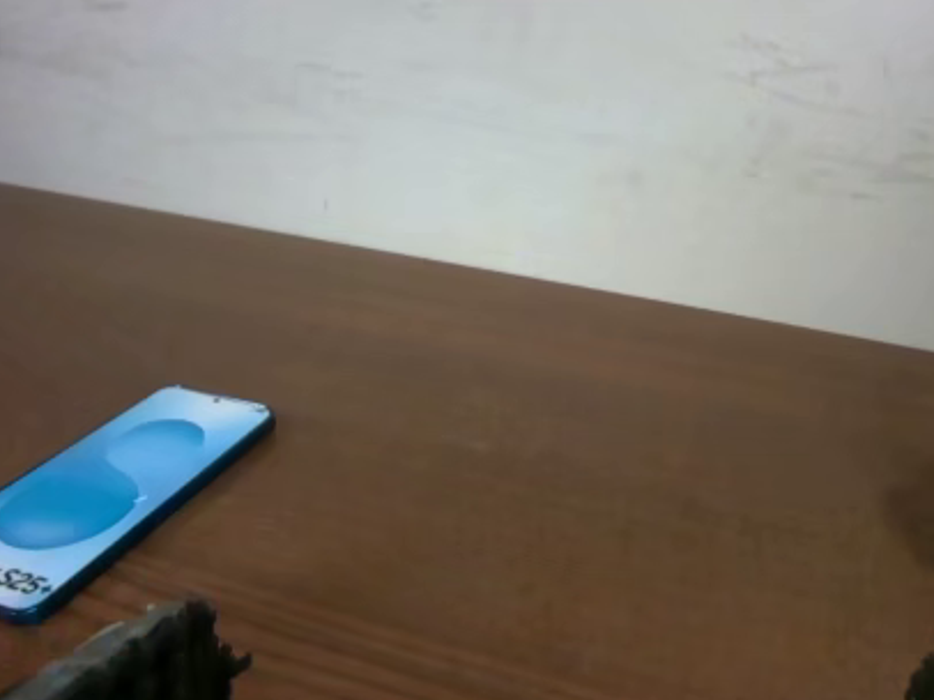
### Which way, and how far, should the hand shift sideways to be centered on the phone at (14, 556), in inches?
9.3 left

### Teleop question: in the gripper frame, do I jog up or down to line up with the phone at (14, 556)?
down

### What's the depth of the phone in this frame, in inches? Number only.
12.0

